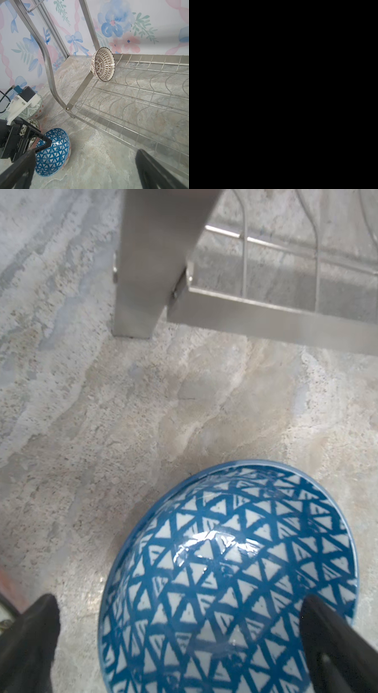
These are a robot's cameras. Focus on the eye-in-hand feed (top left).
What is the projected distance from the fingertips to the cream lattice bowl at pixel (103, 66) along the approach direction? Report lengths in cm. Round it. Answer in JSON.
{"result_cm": 37}

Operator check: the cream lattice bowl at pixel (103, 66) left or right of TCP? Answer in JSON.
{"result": "right"}

